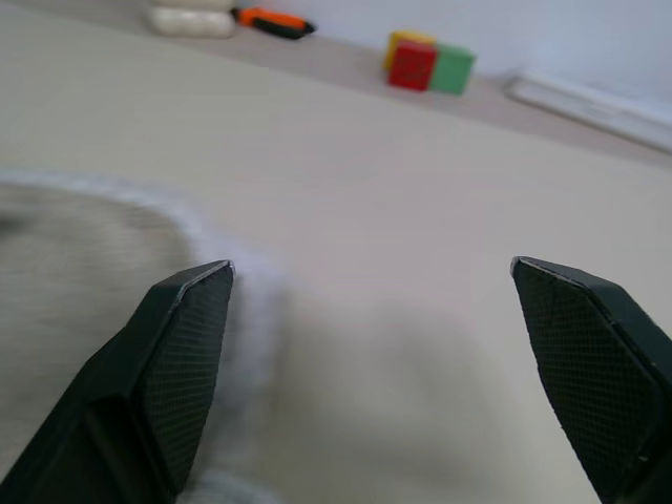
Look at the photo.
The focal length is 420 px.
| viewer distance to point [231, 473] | 9.5 cm |
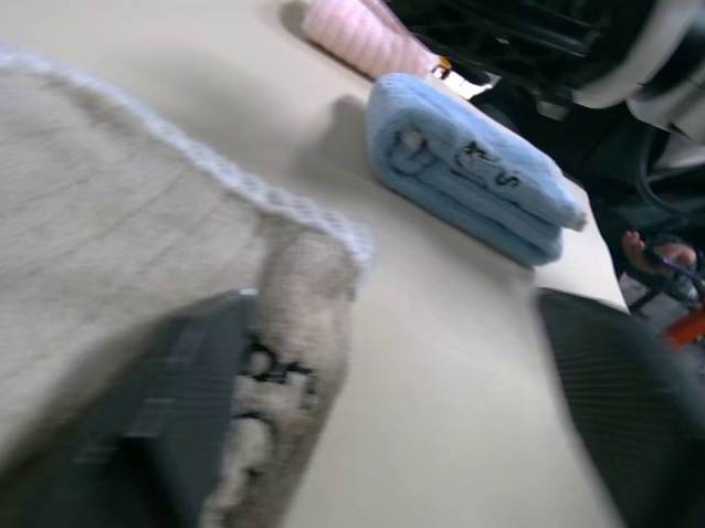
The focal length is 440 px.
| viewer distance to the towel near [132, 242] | 10.4 cm |
